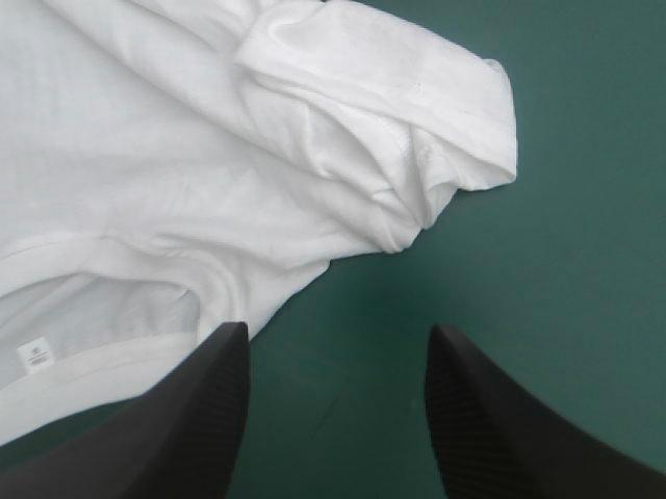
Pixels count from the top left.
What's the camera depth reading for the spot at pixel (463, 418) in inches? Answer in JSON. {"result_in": 3.7}
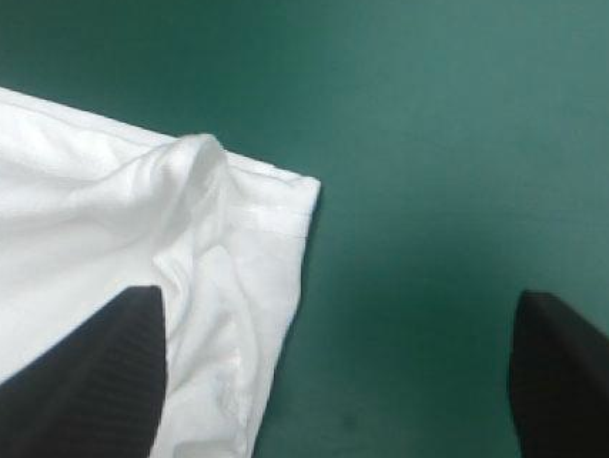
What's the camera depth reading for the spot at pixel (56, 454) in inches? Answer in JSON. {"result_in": 3.3}
